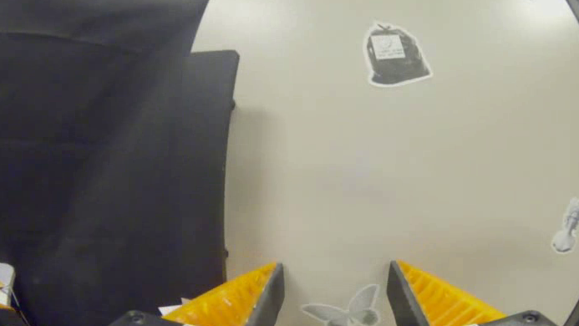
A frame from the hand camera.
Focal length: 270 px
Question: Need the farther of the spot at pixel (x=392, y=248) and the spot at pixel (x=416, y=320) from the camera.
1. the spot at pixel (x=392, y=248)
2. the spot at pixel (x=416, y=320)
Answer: 1.

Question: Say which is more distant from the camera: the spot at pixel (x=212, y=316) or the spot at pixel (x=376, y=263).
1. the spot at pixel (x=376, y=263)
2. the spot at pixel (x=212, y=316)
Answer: 1.

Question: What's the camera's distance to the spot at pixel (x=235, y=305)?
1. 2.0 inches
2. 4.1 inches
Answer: 2.

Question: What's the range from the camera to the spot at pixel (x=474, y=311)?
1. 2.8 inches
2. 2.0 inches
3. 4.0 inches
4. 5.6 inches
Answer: 1.

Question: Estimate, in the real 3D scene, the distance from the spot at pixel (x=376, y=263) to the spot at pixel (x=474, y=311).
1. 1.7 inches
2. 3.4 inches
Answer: 2.

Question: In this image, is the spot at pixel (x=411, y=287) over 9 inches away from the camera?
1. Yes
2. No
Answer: 2.

